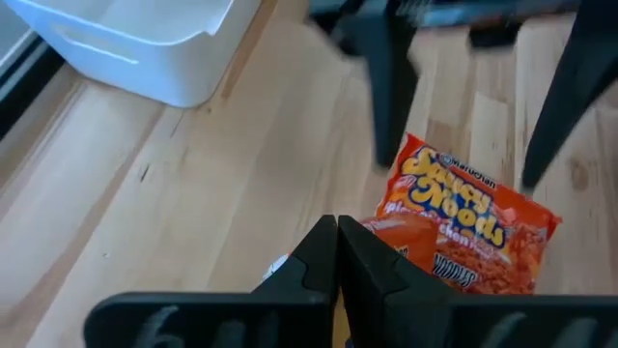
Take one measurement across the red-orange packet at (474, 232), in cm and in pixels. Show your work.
True size: about 12.1 cm
Endpoints: (387, 185), (538, 268)
Size in pixels = sqrt((538 - 387)^2 + (268 - 185)^2) = 172 px
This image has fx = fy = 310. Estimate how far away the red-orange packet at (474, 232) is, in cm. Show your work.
Depth = focal length * true size / size in pixels = 310 * 12.1 / 172 = 21.8 cm
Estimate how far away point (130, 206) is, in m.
0.227
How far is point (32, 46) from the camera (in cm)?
24.7
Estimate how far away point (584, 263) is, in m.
0.260
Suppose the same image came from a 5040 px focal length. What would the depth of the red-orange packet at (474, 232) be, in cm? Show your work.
Depth = focal length * true size / size in pixels = 5040 * 12.1 / 172 = 354.6 cm
